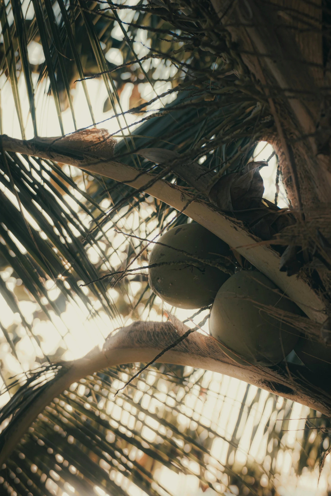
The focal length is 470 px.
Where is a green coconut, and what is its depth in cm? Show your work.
Pixel: (252, 321)
Edge pixels: (231, 276), (273, 364)
Size in pixels = sqrt((273 - 231)^2 + (364 - 276)^2) = 98 px
Physical size ≈ 19.5 cm
Depth = focal length * physical size / size in pixels = 470 * 19.5 / 98 = 93.5 cm
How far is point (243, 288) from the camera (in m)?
0.927
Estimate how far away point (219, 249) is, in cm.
103.4
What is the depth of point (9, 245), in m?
1.232
